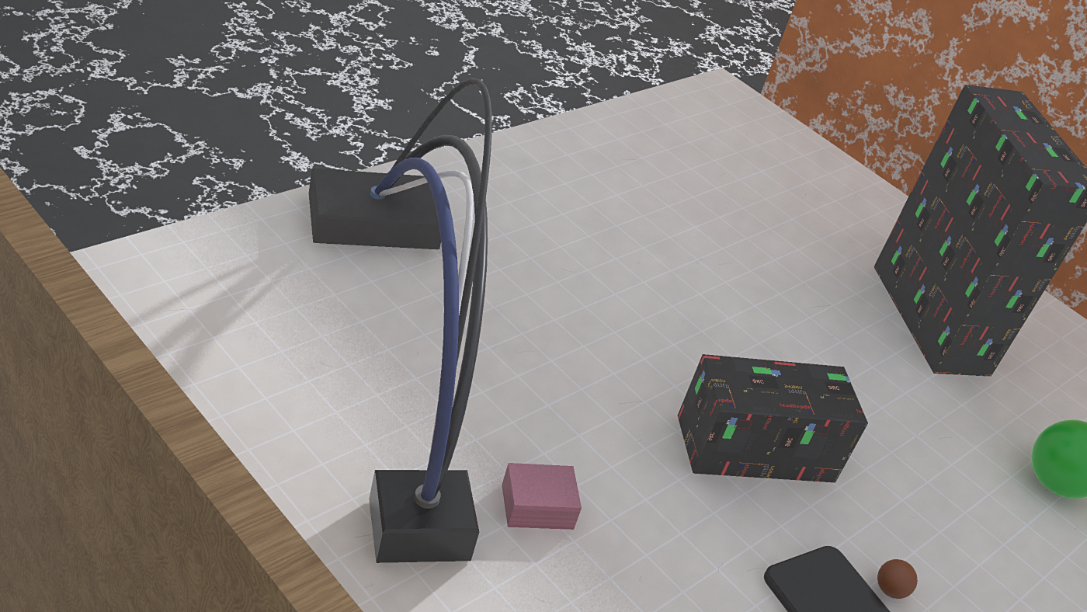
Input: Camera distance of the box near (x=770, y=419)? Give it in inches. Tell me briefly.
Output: Around 37.4 inches.
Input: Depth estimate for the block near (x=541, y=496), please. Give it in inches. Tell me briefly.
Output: About 35.3 inches.
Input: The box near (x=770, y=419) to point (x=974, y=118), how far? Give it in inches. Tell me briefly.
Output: Just about 14.6 inches.
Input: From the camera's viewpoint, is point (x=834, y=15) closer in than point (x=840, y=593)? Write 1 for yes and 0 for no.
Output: 0
